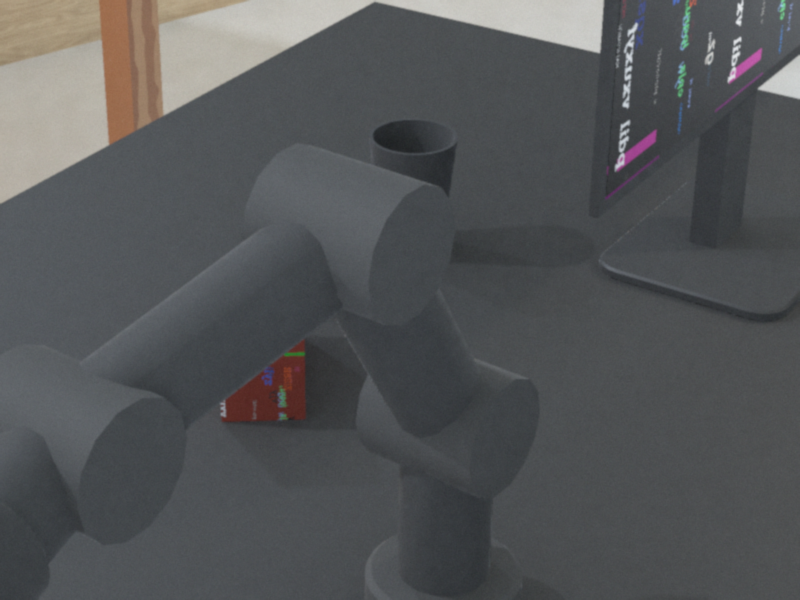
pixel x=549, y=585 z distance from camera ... 4.0 ft
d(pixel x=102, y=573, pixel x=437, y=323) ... 1.1 ft
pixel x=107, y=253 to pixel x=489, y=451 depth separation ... 1.7 ft
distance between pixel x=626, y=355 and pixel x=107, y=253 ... 1.5 ft
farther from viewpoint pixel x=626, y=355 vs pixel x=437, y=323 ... pixel x=626, y=355
